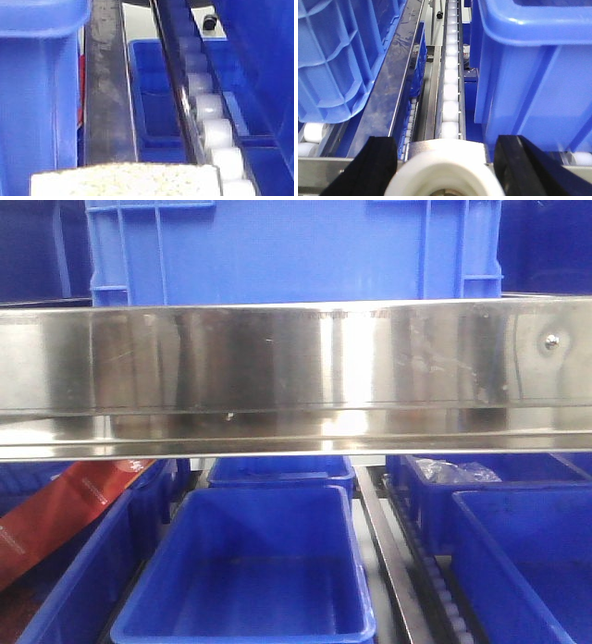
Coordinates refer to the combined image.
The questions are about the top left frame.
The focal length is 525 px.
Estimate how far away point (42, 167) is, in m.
0.249
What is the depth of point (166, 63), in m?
0.525
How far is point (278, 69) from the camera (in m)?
0.407
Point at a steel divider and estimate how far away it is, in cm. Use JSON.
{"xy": [107, 83], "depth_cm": 40.5}
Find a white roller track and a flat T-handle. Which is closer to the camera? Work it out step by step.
White roller track: at (214, 131), depth ~ 40.7 cm
Flat T-handle: at (126, 193), depth ~ 10.3 cm
Depths: 10.3 < 40.7
Closer to the camera: flat T-handle
